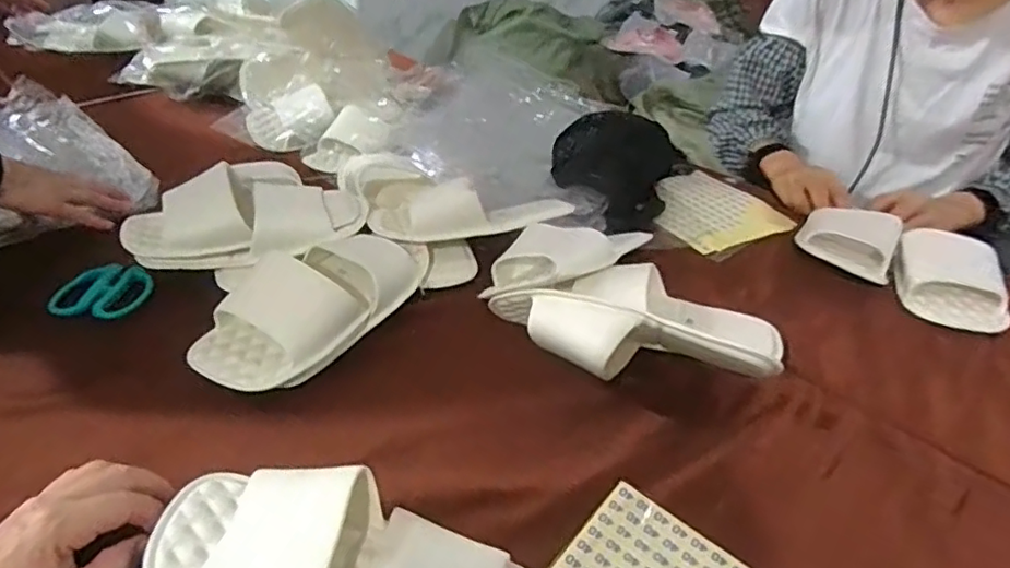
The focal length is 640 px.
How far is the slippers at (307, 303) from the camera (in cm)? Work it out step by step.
Edges: (208, 380), (384, 238)
True span ≈ 20.5 cm
Apparent span = √((384 - 208)² + (380 - 238)²) = 226 px
Depth = focal length × true span / apparent span = 640 × 20.5 / 226 = 58.1 cm
